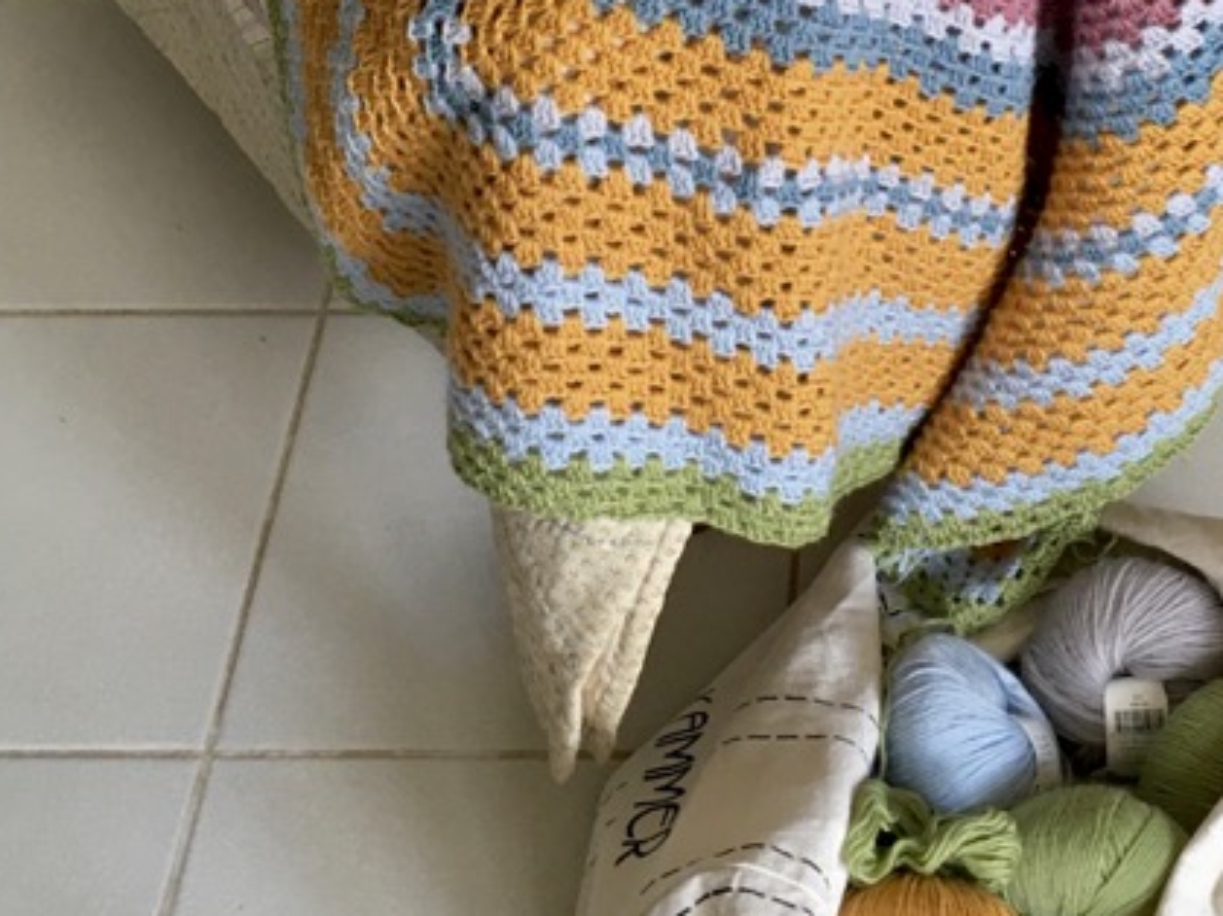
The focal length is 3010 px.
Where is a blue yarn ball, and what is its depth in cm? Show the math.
Pixel: (958, 727)
Edge pixels: (912, 643), (1005, 806)
Apparent size = √((1005 - 912)² + (806 - 643)²) = 188 px
Real size ≈ 8.1 cm
Distance from the camera = focal length · real size / apparent size = 3010 · 8.1 / 188 = 129.7 cm
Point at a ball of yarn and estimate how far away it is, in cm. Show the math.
Pixel: (1125, 637)
Edge pixels: (1025, 675), (1221, 602)
Apparent size = √((1221 - 1025)² + (675 - 602)²) = 209 px
Real size ≈ 9.2 cm
Distance from the camera = focal length · real size / apparent size = 3010 · 9.2 / 209 = 132.5 cm
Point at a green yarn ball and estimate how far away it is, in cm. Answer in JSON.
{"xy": [1090, 873], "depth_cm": 123.2}
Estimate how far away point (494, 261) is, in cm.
112.0
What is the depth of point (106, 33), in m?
1.748
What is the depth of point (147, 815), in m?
1.354
